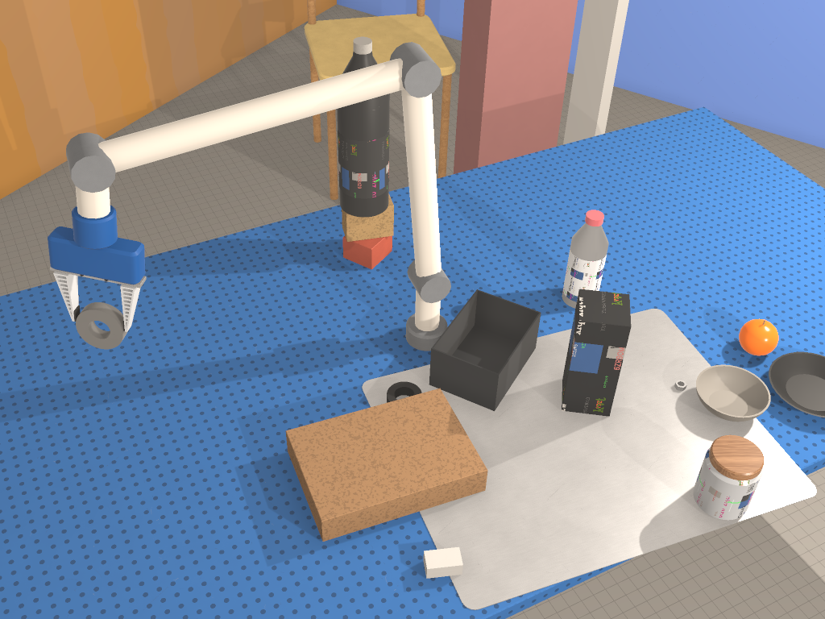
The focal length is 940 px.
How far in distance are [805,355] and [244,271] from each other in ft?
3.235

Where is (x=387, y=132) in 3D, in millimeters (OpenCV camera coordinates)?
(-43, -297, 1580)

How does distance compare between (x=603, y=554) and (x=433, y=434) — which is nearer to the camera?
(x=603, y=554)

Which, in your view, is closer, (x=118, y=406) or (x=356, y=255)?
(x=118, y=406)

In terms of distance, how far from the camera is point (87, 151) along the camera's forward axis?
1.152 metres

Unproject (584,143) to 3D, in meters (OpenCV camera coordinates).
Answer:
(0.383, -0.371, 2.094)

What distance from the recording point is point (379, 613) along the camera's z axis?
47.59 inches

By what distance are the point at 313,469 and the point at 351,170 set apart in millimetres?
542

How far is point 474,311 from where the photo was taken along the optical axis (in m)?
1.598

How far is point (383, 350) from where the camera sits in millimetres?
1577

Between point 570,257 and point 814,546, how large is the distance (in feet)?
3.595

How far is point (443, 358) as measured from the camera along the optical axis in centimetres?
146.3

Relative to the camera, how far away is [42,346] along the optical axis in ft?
5.124

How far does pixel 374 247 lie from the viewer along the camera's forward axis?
1.712m

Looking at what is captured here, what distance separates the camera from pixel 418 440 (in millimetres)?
1366

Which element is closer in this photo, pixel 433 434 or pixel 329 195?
pixel 433 434

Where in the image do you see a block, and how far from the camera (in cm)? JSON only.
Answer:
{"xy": [442, 562], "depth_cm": 124.1}

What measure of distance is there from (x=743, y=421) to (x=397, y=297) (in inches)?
24.27
